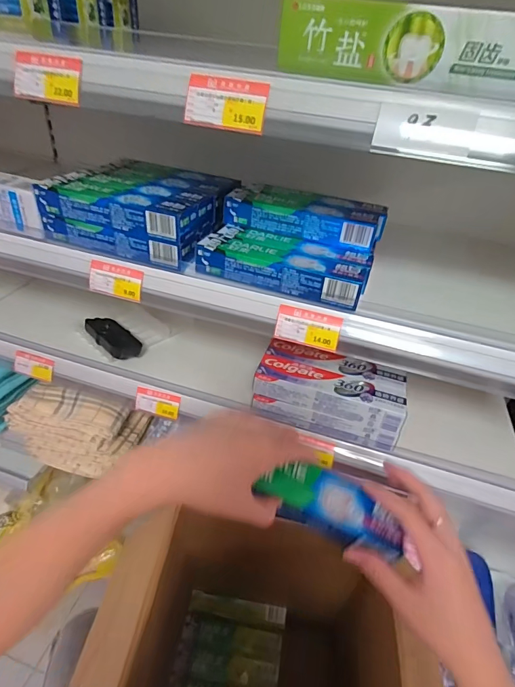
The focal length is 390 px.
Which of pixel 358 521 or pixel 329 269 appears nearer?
pixel 358 521

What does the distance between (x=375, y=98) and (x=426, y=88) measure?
0.131 feet

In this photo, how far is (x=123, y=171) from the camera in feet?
1.727

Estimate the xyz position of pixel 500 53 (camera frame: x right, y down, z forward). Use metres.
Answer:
(0.173, -0.206, 0.279)

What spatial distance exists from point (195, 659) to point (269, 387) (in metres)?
0.547

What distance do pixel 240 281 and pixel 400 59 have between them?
0.784 feet

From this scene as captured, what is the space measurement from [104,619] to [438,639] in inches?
15.38

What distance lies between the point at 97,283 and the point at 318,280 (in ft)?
0.871

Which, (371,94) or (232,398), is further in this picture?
(232,398)

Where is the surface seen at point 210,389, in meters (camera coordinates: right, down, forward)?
(-0.074, 0.073, 0.619)

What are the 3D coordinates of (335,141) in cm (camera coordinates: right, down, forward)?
(6.2, -16.1, 31.4)

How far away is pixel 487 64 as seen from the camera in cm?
28.4

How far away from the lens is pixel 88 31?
42.4cm

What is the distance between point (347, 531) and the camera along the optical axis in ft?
1.096

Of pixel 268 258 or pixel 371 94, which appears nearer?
pixel 371 94

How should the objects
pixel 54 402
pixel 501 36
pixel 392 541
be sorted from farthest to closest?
1. pixel 54 402
2. pixel 392 541
3. pixel 501 36

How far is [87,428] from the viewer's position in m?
0.638

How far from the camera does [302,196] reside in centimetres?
51.3

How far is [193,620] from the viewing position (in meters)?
0.738

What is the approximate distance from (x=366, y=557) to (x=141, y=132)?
2.699ft

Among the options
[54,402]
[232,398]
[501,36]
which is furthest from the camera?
[54,402]

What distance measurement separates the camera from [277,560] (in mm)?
818

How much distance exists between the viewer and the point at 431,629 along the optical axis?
0.294 meters
